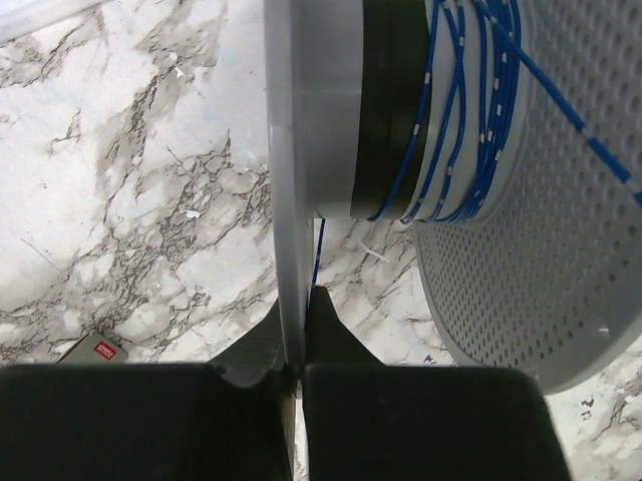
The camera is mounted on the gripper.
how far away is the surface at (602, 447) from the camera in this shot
12 in
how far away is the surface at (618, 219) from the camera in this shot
3 in
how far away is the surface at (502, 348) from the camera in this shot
5 in
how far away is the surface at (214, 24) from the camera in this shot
9 in
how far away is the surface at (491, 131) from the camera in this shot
4 in
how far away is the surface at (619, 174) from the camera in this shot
3 in
